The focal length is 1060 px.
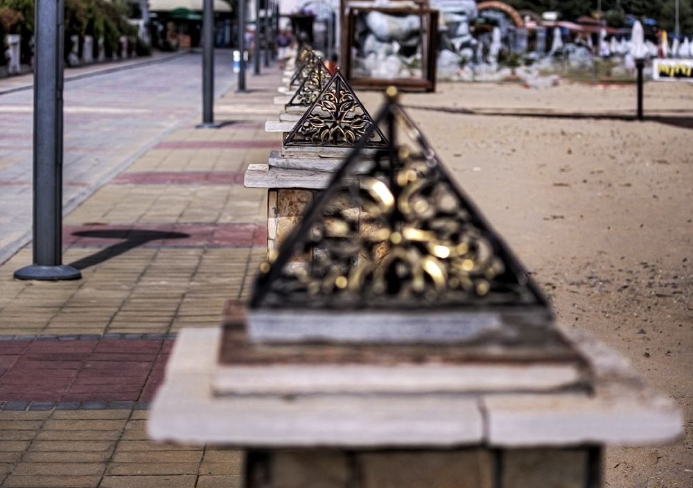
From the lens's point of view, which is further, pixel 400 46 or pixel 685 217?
pixel 400 46

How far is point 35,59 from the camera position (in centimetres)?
753

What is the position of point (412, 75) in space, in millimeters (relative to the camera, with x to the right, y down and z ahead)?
(2468, -6266, 39500)

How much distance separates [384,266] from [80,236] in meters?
7.56

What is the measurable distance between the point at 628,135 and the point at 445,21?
34.4m

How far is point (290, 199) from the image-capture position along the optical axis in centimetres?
582

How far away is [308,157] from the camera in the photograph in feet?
19.1

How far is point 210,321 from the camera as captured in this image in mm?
6531

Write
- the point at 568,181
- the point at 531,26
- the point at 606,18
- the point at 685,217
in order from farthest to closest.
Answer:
the point at 606,18 → the point at 531,26 → the point at 568,181 → the point at 685,217

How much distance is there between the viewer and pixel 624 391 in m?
2.03

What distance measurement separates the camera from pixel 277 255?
2068mm

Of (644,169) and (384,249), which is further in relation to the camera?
(644,169)

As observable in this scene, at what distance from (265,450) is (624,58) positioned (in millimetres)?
55077

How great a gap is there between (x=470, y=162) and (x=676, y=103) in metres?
16.8

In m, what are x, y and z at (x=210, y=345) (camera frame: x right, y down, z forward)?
(-0.30, 0.22, 2.34)

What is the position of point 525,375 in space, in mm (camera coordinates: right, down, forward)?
(328, 241, 1940)

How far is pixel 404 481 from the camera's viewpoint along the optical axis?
2.11m

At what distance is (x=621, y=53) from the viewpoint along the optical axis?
5744 centimetres

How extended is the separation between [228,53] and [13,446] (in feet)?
202

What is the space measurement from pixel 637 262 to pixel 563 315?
223 cm

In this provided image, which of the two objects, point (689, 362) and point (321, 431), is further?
point (689, 362)

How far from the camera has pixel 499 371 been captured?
193 cm

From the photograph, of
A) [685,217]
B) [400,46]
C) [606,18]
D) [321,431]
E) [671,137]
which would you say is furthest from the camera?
[606,18]
